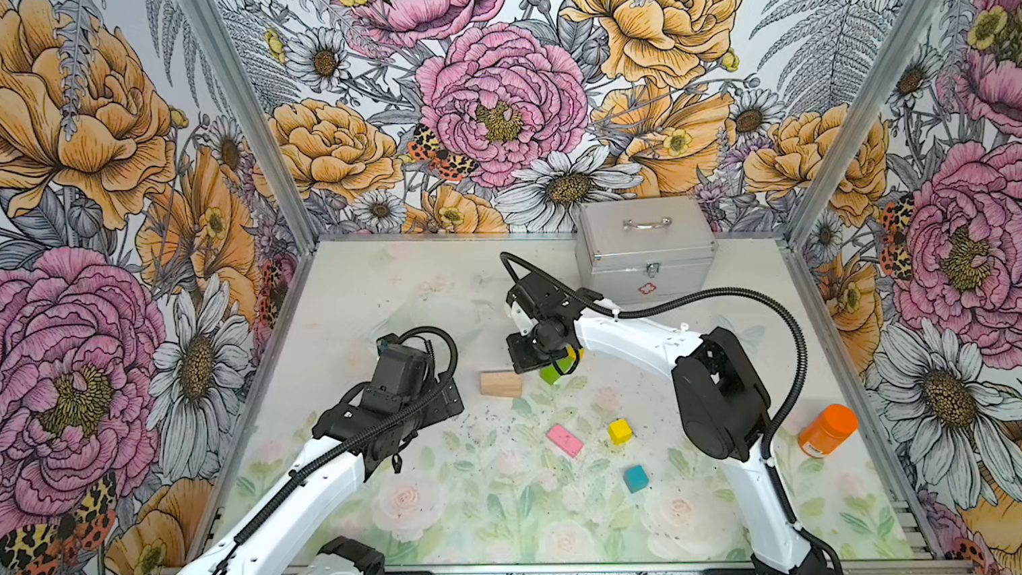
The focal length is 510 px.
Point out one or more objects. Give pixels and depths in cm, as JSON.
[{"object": "pink rectangular block", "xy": [571, 445], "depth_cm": 90.6}, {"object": "natural wood block", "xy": [490, 383], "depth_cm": 94.9}, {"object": "orange cup", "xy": [827, 431], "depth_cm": 83.1}, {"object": "teal cube", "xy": [636, 477], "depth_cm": 86.8}]
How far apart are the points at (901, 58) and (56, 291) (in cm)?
132.2
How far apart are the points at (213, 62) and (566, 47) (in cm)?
62.4
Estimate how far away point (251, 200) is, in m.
1.034
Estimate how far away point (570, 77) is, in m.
0.974
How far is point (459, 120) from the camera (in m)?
1.037
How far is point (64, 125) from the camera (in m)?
0.618
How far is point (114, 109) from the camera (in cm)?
69.4
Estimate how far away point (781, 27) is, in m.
0.907
